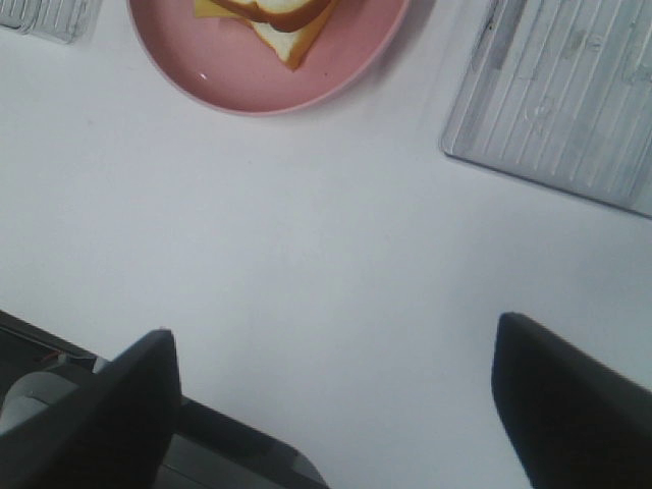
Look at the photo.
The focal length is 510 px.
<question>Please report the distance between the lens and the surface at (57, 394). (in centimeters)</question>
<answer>Looks like 59.5 centimeters.</answer>
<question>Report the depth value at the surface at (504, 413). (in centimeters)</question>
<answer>Close to 11.3 centimeters.</answer>
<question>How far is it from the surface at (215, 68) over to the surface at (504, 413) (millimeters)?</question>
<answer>Somewhere around 323 millimeters.</answer>
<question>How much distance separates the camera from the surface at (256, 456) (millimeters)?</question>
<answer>The depth is 376 millimeters.</answer>
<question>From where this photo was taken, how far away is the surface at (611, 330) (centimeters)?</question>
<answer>Around 31.8 centimeters.</answer>
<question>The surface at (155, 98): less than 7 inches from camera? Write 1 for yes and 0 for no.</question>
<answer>0</answer>
